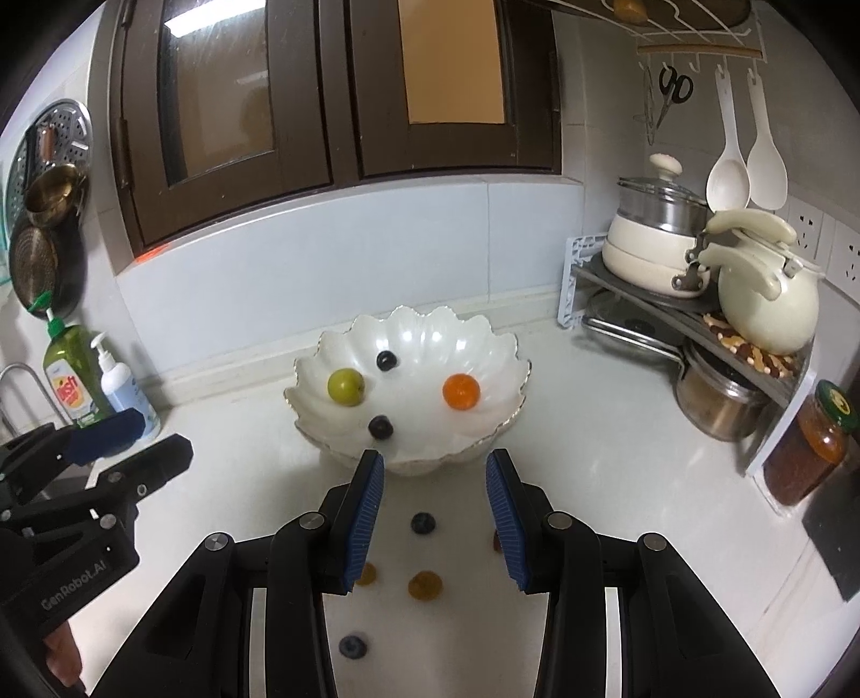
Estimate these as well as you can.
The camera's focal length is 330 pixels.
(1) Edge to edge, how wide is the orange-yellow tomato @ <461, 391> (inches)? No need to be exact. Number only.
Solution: 2
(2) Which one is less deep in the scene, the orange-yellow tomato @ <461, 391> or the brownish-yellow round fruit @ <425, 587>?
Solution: brownish-yellow round fruit
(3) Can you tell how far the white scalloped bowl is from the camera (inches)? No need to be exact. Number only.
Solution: 19
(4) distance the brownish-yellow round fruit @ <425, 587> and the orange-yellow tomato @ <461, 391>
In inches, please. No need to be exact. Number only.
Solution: 9
